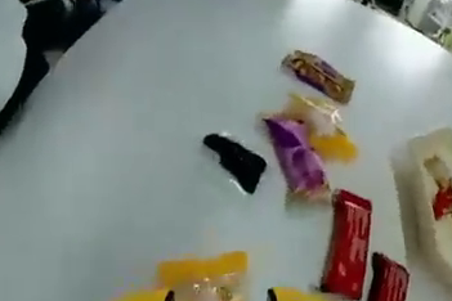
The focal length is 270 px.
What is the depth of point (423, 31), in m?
3.095
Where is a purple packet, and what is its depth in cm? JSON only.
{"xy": [300, 165], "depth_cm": 19.6}
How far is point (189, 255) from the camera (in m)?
0.161
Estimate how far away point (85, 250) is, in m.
0.150
